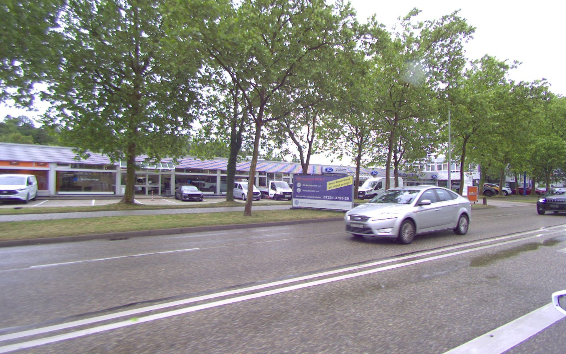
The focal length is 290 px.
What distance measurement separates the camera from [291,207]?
16.2 m

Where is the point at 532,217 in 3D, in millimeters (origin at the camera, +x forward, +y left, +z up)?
(13195, -11246, -1686)

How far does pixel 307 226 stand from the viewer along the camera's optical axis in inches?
419

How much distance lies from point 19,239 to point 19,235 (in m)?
0.27

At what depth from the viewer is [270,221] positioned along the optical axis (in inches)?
469

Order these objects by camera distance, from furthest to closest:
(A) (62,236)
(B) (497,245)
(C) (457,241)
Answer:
(A) (62,236) > (C) (457,241) > (B) (497,245)

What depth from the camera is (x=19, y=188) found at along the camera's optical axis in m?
19.4

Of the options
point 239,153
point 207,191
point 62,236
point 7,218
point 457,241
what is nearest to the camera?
point 457,241

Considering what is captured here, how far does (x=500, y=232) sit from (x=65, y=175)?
3782 cm

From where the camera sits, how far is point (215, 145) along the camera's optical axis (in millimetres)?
22158

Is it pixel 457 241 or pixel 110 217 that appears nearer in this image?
pixel 457 241

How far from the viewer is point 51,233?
27.1 feet

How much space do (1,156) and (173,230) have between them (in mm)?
23609

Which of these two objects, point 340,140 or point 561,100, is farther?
point 561,100

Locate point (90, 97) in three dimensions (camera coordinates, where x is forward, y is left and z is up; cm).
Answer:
(1554, 1040, 421)

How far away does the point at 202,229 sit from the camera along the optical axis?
10141 millimetres

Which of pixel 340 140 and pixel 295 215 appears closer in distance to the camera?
pixel 295 215

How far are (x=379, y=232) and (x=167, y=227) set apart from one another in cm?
694

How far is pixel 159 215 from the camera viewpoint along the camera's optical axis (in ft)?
39.3

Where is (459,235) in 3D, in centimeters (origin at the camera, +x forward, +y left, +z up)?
(837, -503, -157)

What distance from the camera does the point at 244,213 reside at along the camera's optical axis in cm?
1326

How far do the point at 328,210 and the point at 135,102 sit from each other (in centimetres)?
1087

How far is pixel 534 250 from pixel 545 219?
8203mm
